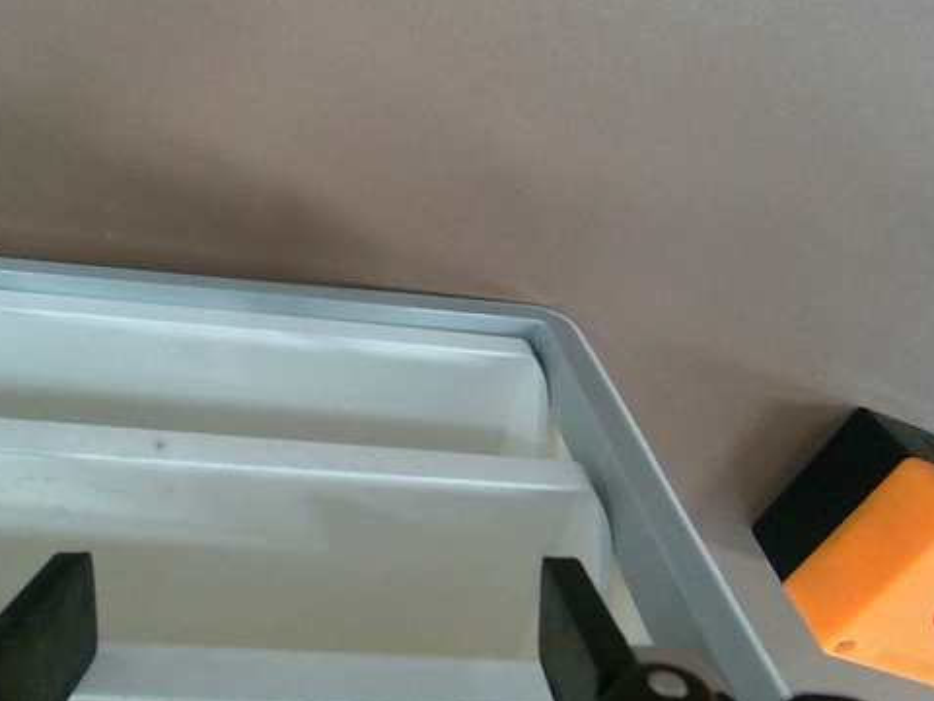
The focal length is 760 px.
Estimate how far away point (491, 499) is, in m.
0.206
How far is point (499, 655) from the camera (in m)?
0.234
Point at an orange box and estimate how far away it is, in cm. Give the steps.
Pixel: (890, 589)
Edge pixels: (883, 481), (883, 668)
Apparent size = 668 − 481 = 187 px
Real size ≈ 7.4 cm
Distance = focal length × real size / apparent size = 760 × 7.4 / 187 = 30.1 cm
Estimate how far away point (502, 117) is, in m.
0.247
